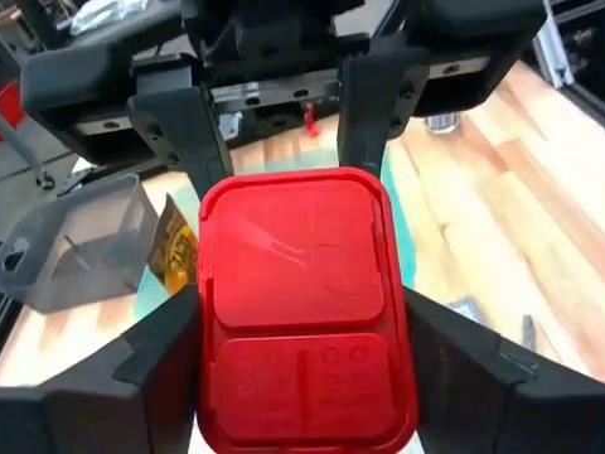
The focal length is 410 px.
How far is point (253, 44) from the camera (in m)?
0.147
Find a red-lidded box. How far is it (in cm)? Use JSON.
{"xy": [306, 385], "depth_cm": 8.4}
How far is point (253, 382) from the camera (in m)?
0.085
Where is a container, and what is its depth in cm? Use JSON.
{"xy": [40, 260], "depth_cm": 56.8}
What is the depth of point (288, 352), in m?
0.086
